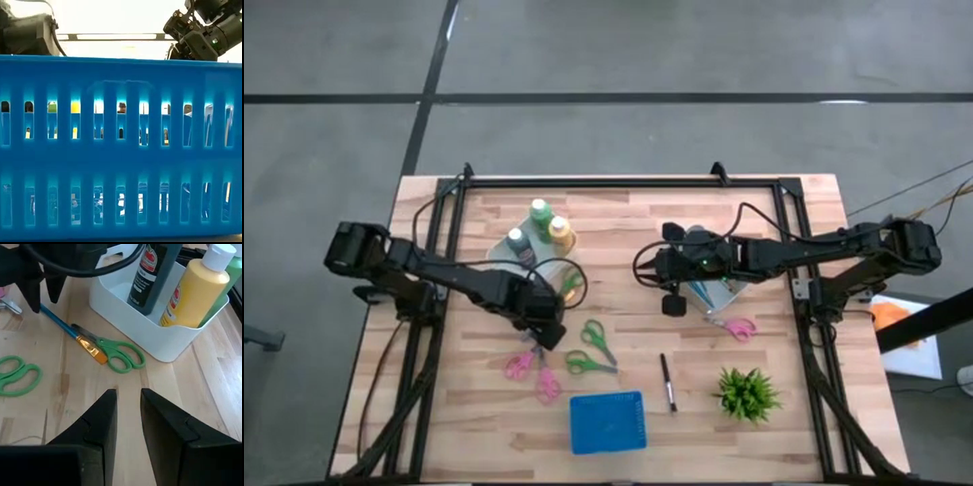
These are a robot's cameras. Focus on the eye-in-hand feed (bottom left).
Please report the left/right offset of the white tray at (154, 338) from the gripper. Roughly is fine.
2 in to the right, roughly.
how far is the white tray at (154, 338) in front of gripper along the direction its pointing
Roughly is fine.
8 in in the pointing direction.
